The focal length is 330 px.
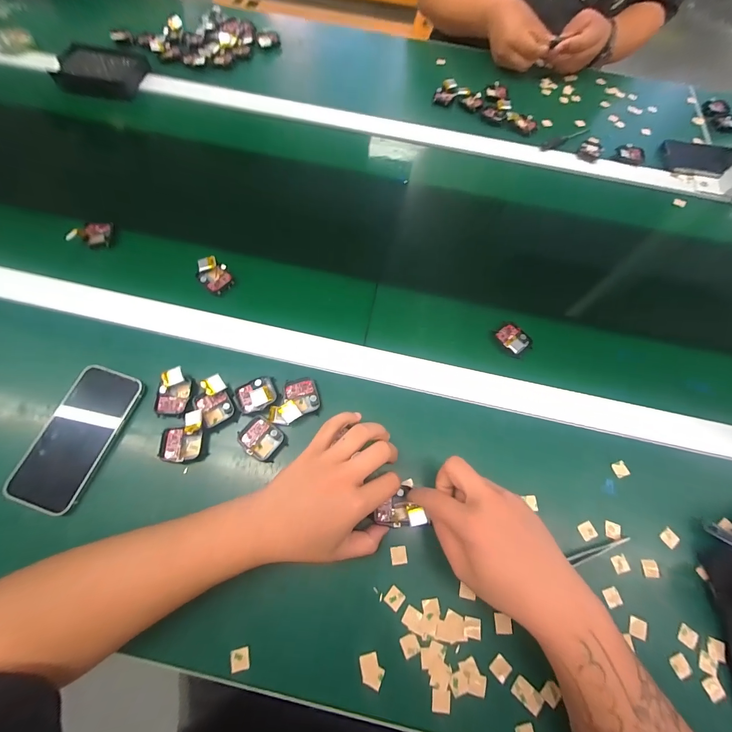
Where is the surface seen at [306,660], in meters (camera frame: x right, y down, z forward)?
(-0.055, 0.272, 0.301)

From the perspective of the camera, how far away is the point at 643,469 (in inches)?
14.35

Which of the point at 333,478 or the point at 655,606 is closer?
the point at 333,478

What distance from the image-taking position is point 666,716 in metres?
0.229

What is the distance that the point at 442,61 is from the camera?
0.666 metres

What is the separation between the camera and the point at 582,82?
66.4 cm

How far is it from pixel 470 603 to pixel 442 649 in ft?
0.152

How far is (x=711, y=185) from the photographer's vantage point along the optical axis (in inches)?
21.51

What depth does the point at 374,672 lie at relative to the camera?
0.290m

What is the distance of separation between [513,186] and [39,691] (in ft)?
2.931

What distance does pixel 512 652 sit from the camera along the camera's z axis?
299 mm

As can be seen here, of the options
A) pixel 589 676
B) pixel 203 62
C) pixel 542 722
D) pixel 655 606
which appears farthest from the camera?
pixel 203 62

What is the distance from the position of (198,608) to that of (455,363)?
0.365m

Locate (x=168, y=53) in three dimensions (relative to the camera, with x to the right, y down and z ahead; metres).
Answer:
(-0.361, -0.572, 0.597)

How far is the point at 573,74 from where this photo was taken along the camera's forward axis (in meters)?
0.670

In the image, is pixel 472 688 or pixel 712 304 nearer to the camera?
pixel 472 688

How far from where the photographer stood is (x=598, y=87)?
66.4 centimetres

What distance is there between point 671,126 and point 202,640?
1.055 meters

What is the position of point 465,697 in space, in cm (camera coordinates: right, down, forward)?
(8.8, 29.1, 28.6)

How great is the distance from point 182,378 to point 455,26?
901 millimetres

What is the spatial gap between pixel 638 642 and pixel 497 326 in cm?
34.3

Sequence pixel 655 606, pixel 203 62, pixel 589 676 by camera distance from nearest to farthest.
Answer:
pixel 589 676 → pixel 655 606 → pixel 203 62

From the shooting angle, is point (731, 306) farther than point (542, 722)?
Yes
